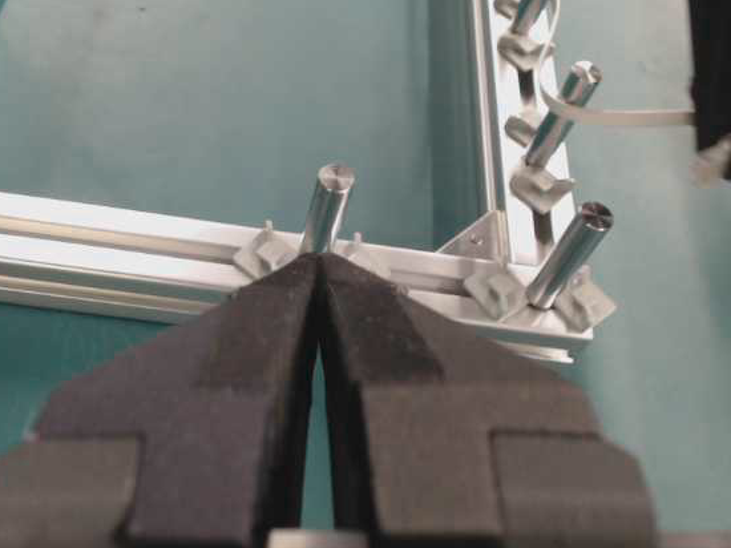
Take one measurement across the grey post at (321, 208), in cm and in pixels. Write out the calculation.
True span ≈ 1.1 cm
Opposite edges: (310, 205), (342, 214)
Span in the image = √((342 - 310)² + (214 - 205)²) = 33 px
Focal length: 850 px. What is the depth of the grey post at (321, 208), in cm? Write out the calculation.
Depth = focal length · true span / span in the image = 850 · 1.1 / 33 = 28.3 cm
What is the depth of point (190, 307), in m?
0.309
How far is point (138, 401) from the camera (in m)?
0.080
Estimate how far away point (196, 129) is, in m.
0.378
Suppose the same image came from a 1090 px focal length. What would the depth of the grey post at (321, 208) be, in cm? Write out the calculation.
Depth = focal length · true span / span in the image = 1090 · 1.1 / 33 = 36.3 cm
